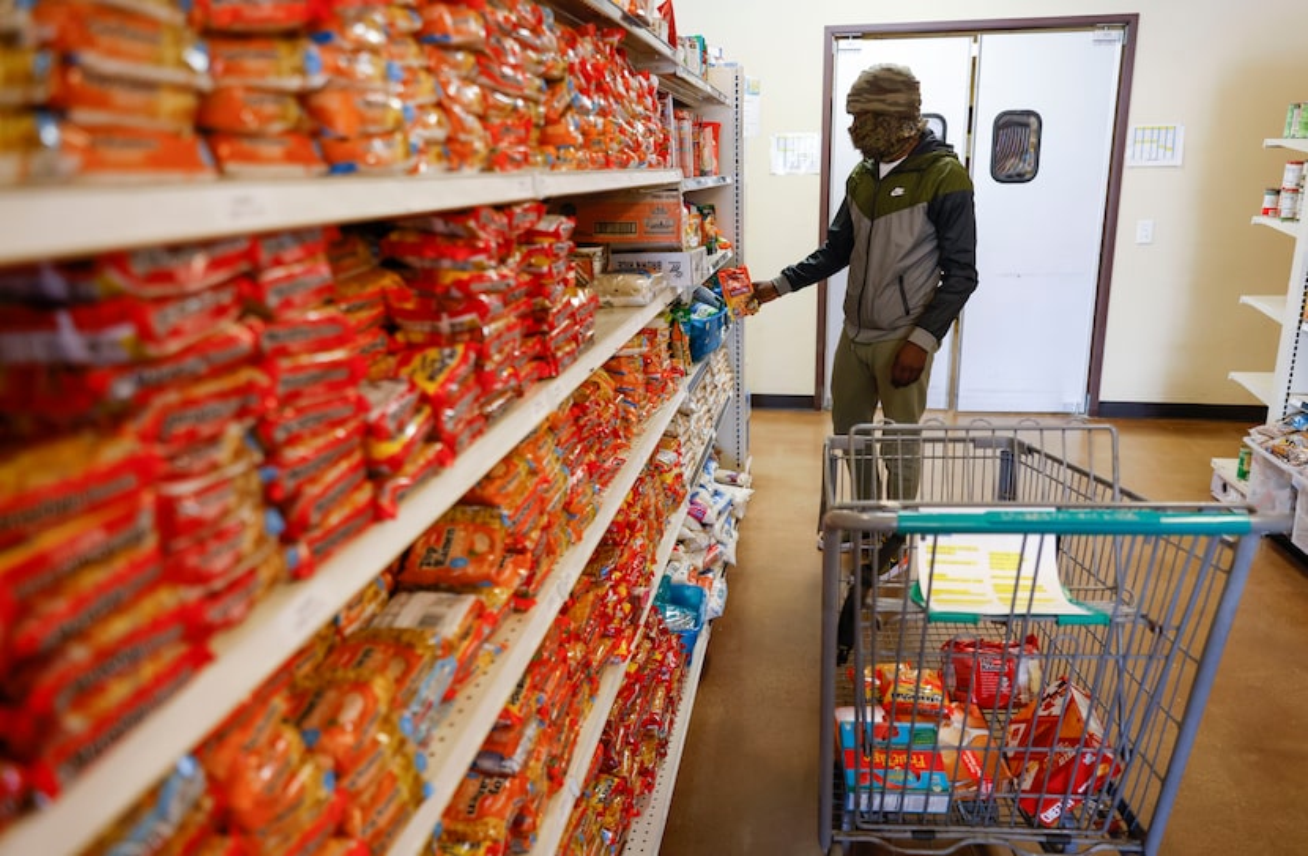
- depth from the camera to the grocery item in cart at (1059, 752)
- It's roughly 65.2 in from the lens.
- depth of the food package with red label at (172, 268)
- It's roughly 28.8 in from the lens.
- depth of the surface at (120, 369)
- It's roughly 27.6 in from the lens.
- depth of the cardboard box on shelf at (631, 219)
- It's roughly 93.8 in from the lens.
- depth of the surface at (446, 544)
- It's roughly 50.9 in from the lens.
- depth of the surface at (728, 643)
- It's roughly 120.7 in from the lens.
